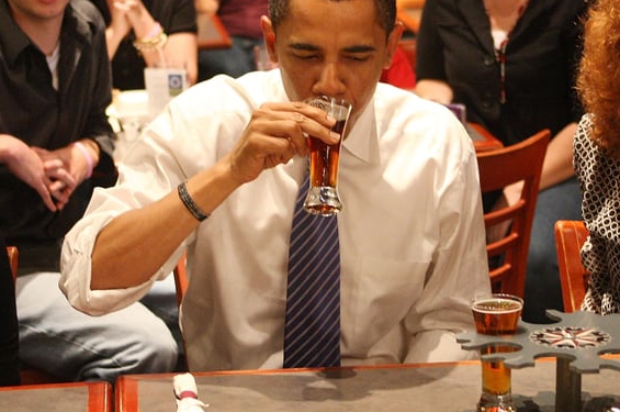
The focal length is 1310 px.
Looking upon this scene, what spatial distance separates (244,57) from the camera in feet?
24.3

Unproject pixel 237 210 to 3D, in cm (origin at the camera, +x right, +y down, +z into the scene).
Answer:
(-14, 1, 257)

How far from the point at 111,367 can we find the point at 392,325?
3.28 ft

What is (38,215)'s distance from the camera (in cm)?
392

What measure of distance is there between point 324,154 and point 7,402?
2.19 ft

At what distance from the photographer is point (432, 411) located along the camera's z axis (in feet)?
6.84

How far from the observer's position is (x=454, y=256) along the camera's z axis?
2.62m

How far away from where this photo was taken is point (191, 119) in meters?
2.59

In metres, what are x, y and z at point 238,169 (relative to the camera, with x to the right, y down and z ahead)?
(-0.12, -0.06, 2.28)

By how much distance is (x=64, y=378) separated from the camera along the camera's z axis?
3.43m

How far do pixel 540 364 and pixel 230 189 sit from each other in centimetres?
63

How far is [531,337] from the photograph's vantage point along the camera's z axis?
6.48 ft

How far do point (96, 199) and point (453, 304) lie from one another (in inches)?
28.7

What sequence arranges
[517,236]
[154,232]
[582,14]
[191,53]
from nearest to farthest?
[154,232]
[517,236]
[582,14]
[191,53]

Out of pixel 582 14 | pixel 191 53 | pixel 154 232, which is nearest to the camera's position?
pixel 154 232

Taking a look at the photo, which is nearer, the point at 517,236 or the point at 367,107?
the point at 367,107

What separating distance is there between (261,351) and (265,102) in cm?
52

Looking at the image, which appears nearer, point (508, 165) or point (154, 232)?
point (154, 232)

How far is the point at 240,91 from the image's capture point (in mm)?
2633

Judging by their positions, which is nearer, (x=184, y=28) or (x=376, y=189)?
(x=376, y=189)

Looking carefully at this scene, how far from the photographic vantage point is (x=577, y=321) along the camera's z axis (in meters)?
2.06

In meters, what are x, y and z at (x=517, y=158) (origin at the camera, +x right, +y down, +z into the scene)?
(0.54, -0.12, 3.44)

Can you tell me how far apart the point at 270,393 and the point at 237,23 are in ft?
19.0
